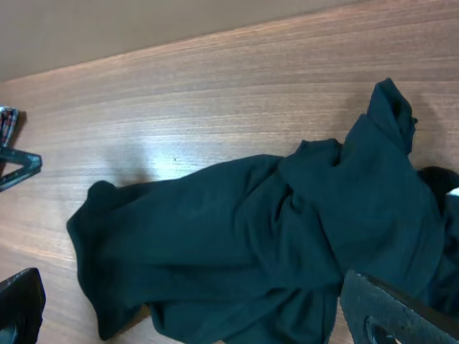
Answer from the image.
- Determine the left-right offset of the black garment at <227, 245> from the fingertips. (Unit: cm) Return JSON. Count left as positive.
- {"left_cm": -2.9}
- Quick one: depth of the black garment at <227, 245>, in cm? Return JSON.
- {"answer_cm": 34.0}
